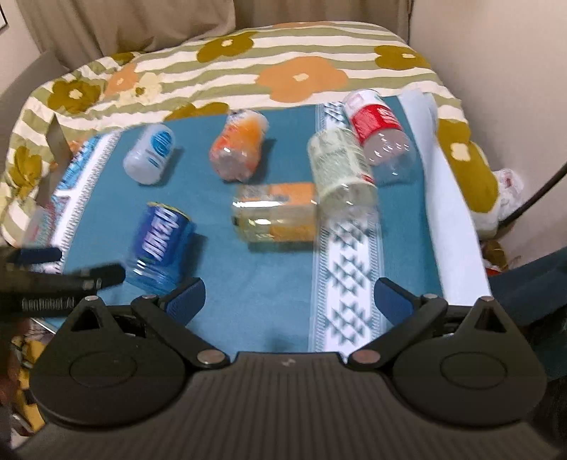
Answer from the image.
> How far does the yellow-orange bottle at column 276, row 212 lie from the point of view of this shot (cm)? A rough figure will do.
Maybe 24 cm.
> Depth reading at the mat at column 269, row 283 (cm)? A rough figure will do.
Looks like 26 cm.
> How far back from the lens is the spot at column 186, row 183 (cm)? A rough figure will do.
Maybe 34 cm.
